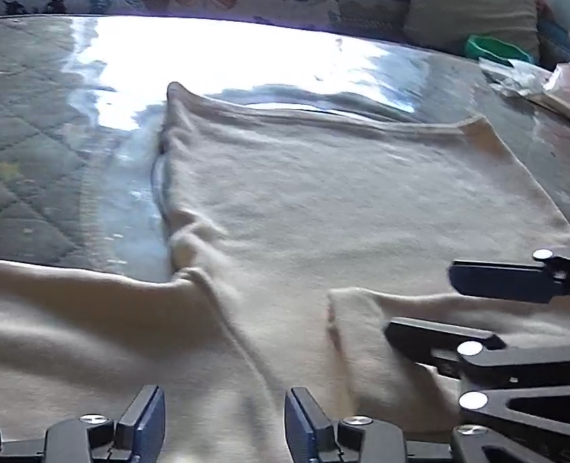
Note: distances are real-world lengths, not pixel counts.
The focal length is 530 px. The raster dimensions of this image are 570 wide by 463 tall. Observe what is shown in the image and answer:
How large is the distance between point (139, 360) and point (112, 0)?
1.611 metres

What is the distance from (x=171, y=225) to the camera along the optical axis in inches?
10.56

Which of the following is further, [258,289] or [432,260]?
[432,260]

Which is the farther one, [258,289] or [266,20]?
[266,20]

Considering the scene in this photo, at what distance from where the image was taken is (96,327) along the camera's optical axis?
201 mm

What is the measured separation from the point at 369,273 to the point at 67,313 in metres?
0.153

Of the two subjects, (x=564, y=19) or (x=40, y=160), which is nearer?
(x=40, y=160)

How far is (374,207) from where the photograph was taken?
32.5 cm

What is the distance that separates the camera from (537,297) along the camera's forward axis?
21.2 cm

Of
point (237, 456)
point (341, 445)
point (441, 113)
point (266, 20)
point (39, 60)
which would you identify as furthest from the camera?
point (266, 20)

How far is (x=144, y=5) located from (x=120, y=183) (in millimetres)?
1538

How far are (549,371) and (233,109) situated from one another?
297 mm

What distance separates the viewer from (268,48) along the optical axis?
529mm

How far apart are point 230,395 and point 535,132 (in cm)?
46.9

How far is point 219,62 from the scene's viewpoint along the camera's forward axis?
18.56 inches

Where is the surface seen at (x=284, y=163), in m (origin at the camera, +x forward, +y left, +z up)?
(0.345, 0.000, 0.045)

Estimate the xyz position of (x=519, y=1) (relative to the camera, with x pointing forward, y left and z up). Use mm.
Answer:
(1888, -1002, 969)

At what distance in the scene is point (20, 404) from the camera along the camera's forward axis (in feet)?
0.548

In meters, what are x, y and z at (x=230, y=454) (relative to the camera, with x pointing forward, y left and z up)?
(0.167, 0.018, -0.076)

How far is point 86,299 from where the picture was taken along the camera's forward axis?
20.7 cm

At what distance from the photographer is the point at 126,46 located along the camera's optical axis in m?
0.471

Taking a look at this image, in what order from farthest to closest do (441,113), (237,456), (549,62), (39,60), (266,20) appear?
(549,62), (266,20), (441,113), (39,60), (237,456)

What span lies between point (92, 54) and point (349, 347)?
1.233ft
